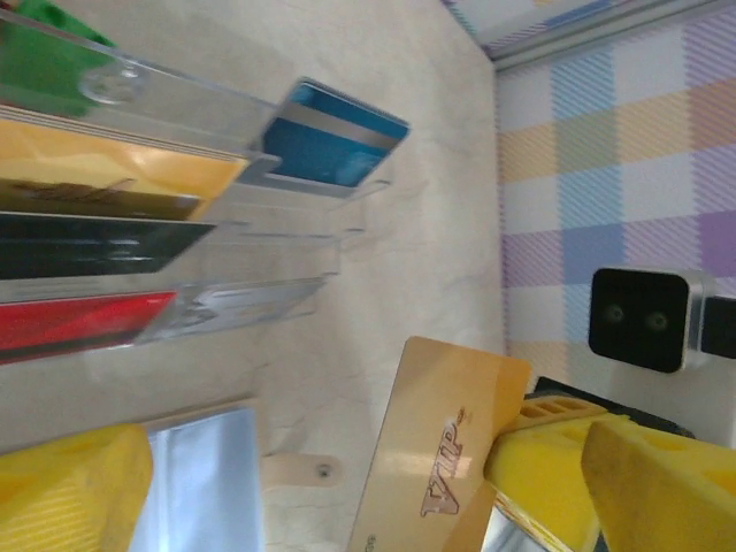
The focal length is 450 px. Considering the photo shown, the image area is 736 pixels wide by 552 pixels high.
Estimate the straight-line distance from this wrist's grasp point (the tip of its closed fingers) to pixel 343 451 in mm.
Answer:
290

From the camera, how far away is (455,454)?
0.133 m

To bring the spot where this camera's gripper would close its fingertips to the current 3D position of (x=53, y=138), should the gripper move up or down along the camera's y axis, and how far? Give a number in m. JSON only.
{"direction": "up", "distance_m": 0.074}

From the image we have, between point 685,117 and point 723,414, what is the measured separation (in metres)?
0.606

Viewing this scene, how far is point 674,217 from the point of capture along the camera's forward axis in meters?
0.620

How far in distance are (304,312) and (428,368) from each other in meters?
0.218

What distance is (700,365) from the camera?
0.586 ft

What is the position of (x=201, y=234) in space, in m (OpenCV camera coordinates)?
(-0.067, -0.018, 0.189)

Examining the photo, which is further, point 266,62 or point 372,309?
point 372,309

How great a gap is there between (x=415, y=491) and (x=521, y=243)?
2.215ft

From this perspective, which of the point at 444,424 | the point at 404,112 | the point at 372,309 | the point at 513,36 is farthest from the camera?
the point at 513,36

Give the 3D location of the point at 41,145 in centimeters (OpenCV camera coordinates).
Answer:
(-8.9, -3.7, 12.5)

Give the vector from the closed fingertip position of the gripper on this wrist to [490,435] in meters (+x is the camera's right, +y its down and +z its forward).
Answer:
(0.039, 0.014, 0.047)

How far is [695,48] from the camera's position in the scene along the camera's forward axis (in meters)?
0.615

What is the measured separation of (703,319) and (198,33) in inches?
11.94

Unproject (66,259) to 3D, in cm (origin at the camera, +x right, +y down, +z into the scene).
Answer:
(-11.2, -0.7, 16.9)

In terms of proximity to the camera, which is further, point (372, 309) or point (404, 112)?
point (404, 112)

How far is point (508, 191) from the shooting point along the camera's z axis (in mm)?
760

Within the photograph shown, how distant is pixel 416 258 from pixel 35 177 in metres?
0.378

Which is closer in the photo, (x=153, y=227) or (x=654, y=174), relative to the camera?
(x=153, y=227)

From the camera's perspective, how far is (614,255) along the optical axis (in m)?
0.648

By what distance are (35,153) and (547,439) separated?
6.83 inches

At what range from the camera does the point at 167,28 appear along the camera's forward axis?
0.256 metres

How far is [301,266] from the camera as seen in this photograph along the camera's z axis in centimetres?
33.6

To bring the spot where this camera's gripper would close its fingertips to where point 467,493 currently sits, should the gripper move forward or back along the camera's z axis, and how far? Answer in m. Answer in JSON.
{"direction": "forward", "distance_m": 0.045}

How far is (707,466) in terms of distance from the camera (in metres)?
0.070

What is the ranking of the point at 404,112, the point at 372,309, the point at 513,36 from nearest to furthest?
the point at 372,309, the point at 404,112, the point at 513,36
